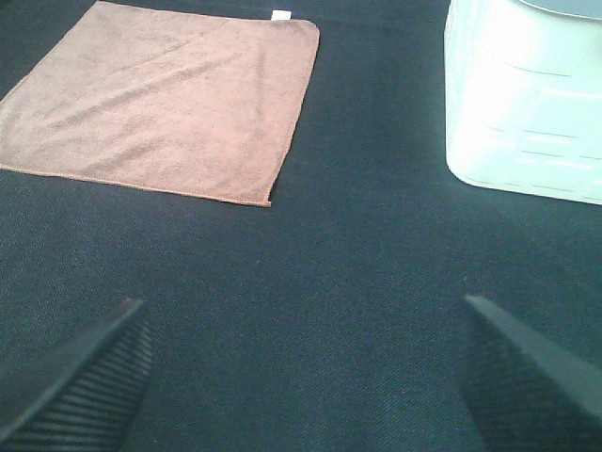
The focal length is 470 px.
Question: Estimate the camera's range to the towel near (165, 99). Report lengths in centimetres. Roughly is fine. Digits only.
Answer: 55

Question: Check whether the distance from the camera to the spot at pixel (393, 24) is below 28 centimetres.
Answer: no

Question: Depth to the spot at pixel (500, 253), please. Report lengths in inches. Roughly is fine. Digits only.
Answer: 17

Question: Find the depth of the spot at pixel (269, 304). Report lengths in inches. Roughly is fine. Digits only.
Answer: 15

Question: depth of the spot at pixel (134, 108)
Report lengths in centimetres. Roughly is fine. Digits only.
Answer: 54

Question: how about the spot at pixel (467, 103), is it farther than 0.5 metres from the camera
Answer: no

